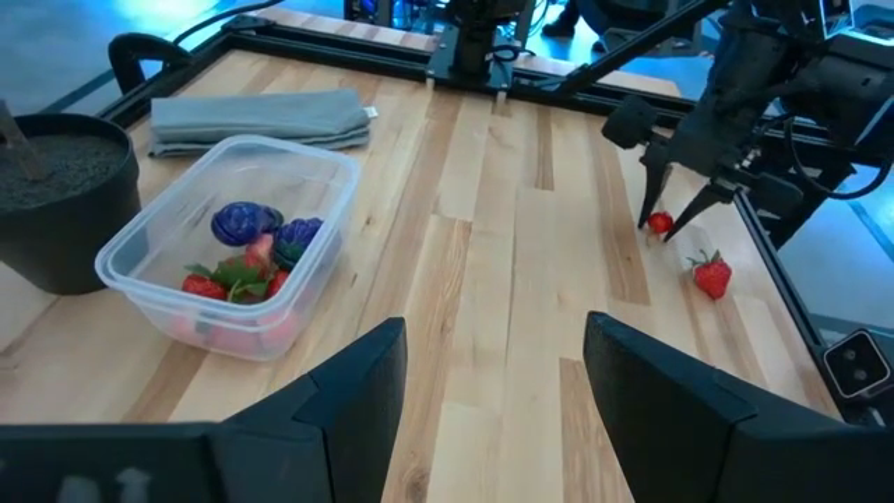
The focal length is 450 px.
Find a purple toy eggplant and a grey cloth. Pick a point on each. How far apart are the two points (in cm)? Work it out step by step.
Purple toy eggplant: at (294, 238), depth ≈ 35.7 cm
Grey cloth: at (321, 119), depth ≈ 55.1 cm
Gap across the image ≈ 15.6 cm
Depth gap = 55.1 - 35.7 = 19.4 cm
Straight-line distance = √(gap across the image² + depth gap²) = √(15.6² + 19.4²) = 24.9 cm
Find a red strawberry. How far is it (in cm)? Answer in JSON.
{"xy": [660, 221], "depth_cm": 48.3}
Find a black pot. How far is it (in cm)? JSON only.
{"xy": [53, 235], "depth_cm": 29.7}
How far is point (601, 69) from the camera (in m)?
0.65
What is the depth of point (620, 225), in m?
0.50
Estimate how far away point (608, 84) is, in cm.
75.7
